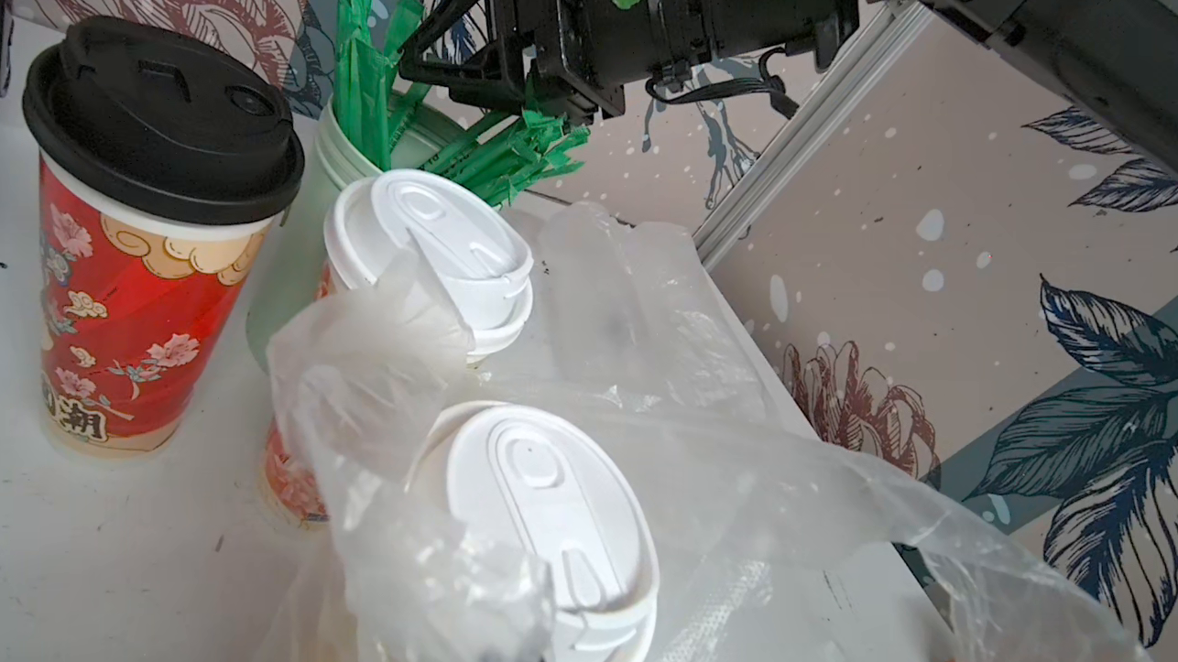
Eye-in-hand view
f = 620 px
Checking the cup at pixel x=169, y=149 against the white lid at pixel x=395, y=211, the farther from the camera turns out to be the white lid.
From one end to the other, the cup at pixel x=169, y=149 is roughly 15.8 centimetres.
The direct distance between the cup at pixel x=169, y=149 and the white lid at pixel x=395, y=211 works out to 7.6 centimetres.
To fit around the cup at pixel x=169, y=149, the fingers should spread 7.9 centimetres.
